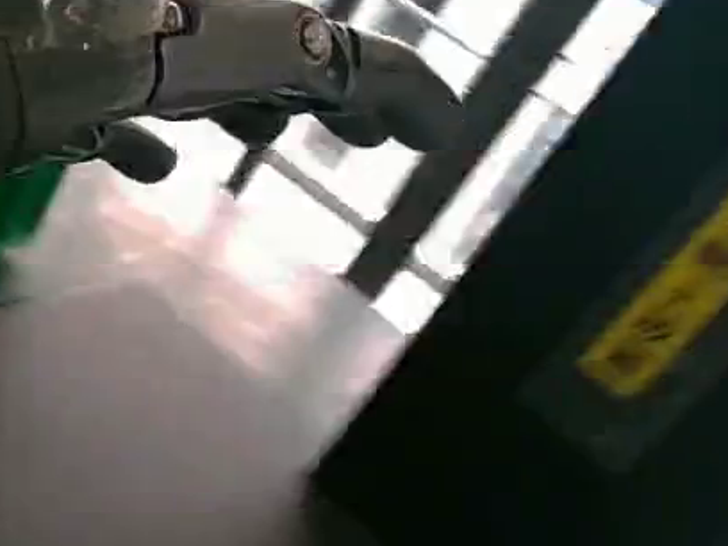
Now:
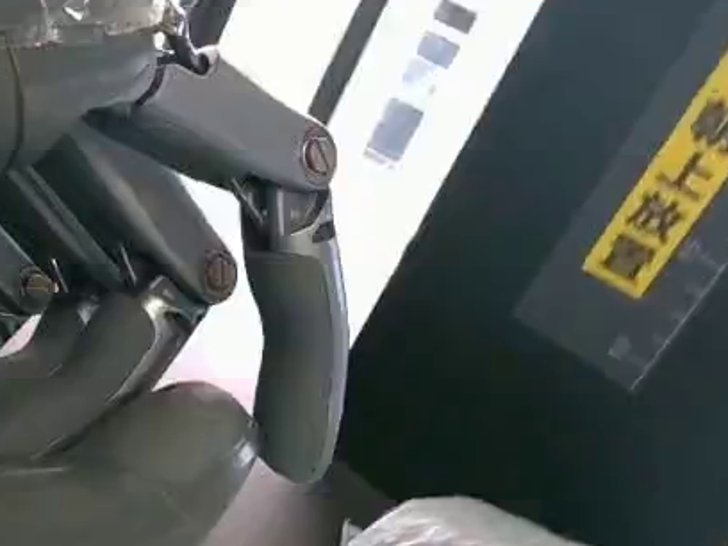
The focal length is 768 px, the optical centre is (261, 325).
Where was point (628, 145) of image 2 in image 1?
[640, 261]
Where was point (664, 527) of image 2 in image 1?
out of view
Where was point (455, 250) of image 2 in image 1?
[470, 328]
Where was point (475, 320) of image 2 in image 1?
[480, 392]
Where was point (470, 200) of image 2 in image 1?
[489, 286]
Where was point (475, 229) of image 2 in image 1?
[491, 312]
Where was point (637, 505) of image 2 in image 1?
out of view
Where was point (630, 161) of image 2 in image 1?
[639, 276]
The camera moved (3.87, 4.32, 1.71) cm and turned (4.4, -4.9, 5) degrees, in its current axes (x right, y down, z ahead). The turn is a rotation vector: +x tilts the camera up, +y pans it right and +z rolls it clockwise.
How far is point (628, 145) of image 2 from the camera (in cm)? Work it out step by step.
Match in image 1: (640, 261)
Lens distortion: small
Corrected for the turn = (640, 261) rotated by (-4.4, 4.9, -5) degrees = (718, 281)
Shift in y = 281 - 145 = 136 px
Pixels from centre = 281 - 325 = -44 px
Depth = (focal length × move down - pixels from centre × move ahead) / shift = (768 × 4.32 - (-44) × 1.71) / 136 = (3317.76 - (-75.24)) / 136 = 3393 / 136 = 24.9 cm
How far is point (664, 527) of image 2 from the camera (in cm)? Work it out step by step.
Match in image 1: out of view, so can't triangulate
Depth ≈ 25.5 cm
